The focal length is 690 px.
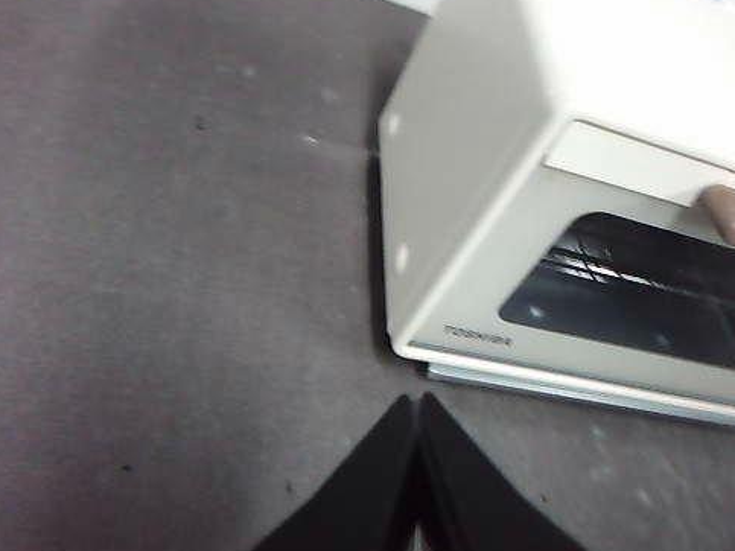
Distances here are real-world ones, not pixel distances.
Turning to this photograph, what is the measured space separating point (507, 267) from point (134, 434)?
189 millimetres

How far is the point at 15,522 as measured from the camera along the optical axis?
11.52 inches

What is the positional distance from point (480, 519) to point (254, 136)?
17.53 inches

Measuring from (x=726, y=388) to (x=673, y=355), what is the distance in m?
0.06

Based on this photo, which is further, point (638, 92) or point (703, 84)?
point (703, 84)

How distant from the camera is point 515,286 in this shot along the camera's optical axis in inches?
13.39

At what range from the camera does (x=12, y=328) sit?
0.34 m

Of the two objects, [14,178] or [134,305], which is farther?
[14,178]

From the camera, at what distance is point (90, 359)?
0.35 meters

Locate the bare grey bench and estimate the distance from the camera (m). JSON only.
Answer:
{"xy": [131, 261], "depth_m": 0.391}

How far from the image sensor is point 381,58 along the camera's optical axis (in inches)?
24.64

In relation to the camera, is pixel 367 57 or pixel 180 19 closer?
pixel 180 19

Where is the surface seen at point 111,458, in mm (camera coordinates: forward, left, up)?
(321, 113, -81)

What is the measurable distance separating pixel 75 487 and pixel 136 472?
0.080ft

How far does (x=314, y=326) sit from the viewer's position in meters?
0.41

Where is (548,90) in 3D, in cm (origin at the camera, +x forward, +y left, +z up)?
(26.5, -7.1, 7.3)

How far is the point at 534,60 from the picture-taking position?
11.11 inches

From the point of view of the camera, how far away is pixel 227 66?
53.6 cm
